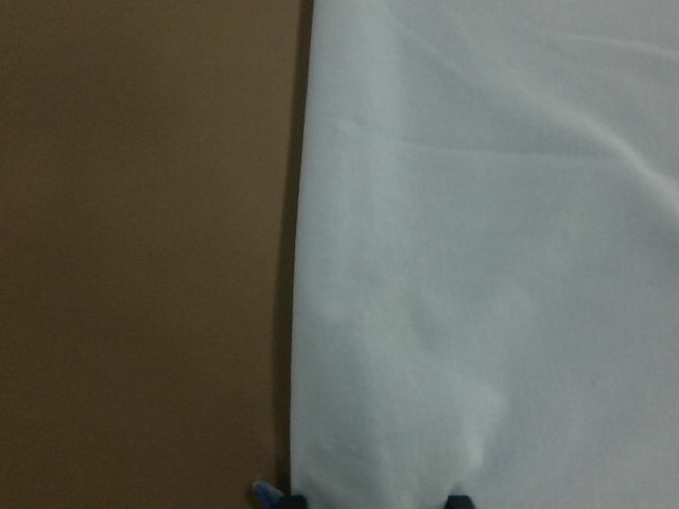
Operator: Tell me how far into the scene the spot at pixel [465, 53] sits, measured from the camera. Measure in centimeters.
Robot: 19.1
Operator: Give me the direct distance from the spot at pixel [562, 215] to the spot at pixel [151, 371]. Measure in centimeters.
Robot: 15.7
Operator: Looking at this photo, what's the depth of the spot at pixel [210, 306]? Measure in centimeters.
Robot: 15.9
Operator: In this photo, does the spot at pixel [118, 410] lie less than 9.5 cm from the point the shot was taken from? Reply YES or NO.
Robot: NO.
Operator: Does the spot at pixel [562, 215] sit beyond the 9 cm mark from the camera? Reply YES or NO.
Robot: YES.
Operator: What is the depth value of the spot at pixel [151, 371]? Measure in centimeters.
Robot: 15.2
